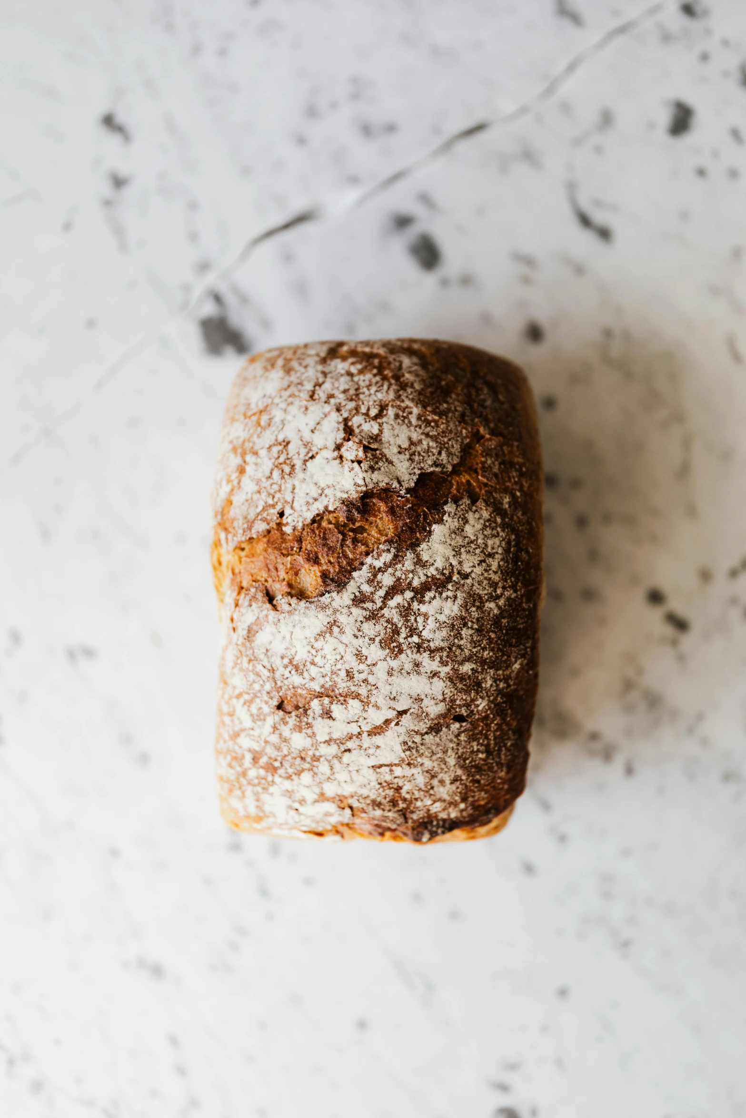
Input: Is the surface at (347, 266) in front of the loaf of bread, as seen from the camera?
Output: no
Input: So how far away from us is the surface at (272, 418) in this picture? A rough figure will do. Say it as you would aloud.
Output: fourteen inches
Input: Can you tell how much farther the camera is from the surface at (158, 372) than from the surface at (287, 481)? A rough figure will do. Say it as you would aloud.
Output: five inches
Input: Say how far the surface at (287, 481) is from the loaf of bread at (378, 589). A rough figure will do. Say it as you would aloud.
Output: two inches
